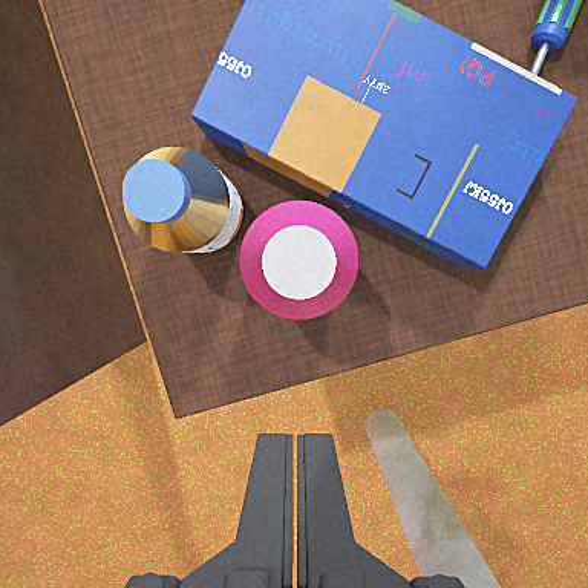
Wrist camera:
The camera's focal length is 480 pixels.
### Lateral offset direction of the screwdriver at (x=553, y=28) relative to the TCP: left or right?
Right

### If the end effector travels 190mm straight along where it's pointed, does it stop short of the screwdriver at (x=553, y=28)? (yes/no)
Yes

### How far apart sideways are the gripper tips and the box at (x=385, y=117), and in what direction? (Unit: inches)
2.2in right

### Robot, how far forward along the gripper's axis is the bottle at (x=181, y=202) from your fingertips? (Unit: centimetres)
14.2cm

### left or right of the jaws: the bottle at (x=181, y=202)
Left

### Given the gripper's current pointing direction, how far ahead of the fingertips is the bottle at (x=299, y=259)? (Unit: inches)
3.9in

